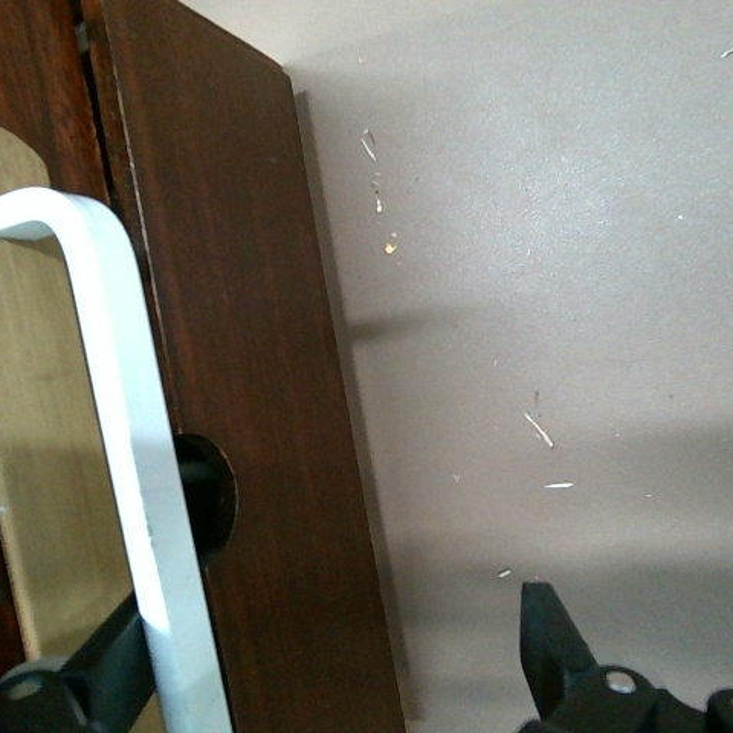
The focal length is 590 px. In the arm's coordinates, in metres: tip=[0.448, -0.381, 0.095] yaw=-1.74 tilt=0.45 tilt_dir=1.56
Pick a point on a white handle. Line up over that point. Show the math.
White handle: at (100, 258)
Spot straight below the gripper: (463, 482)
Offset right in the image ≈ -0.032 m
Offset up in the image ≈ 0.092 m
Image right, in the arm's axes = (cos(yaw), sin(yaw)) = (cos(-1.74), sin(-1.74)) = (-0.168, -0.986)
Image up, in the arm's axes = (-sin(yaw), cos(yaw)) = (0.986, -0.168)
Move = offset right × image right + offset up × image up = -0.032 × (-0.168, -0.986) + 0.092 × (0.986, -0.168) = (0.096, 0.016) m
New position = tip + move = (0.448, -0.381) + (0.096, 0.016) = (0.544, -0.365) m
Length of the move = √(0.096² + 0.016²) = 0.097 m
Lined up already (within 0.02 m)? 0.097 ≥ 0.02, so no
